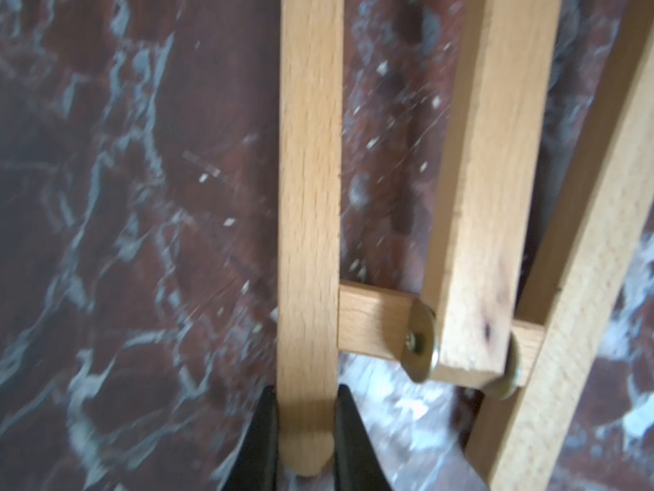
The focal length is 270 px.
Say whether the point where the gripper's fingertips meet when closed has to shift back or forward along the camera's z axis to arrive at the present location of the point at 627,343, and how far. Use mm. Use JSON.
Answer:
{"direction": "forward", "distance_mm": 21}

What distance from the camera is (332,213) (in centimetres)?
8.3

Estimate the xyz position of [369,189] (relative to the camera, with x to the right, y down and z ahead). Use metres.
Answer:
(0.016, -0.020, 0.109)

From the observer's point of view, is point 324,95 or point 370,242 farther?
point 370,242

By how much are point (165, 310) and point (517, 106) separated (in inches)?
4.96

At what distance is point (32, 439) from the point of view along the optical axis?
8.8 centimetres

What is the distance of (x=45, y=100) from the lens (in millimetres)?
97

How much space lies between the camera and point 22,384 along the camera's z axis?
3.49 inches

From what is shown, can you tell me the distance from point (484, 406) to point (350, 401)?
0.050 metres

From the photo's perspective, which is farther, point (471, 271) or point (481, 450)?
point (481, 450)

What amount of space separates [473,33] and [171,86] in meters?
0.104

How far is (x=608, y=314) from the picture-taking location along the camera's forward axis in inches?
3.64

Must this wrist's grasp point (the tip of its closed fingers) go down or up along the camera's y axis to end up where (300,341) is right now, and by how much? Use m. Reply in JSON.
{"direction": "up", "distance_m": 0.023}

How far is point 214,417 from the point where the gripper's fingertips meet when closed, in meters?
0.034

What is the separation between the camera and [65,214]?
0.310ft

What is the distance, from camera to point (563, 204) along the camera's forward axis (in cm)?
9.9

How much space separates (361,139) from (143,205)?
8.7cm

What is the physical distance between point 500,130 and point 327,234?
0.053 metres

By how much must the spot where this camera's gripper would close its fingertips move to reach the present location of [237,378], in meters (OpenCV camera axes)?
(-0.025, -0.005, 0.002)

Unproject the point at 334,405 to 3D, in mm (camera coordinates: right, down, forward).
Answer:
(2, 46, 85)

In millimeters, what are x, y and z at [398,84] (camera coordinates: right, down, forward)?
(28, -61, 113)

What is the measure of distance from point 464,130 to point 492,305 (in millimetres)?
44

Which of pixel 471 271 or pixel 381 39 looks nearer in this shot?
pixel 471 271

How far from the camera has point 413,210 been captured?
4.33 inches

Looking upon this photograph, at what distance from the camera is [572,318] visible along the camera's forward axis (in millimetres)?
91
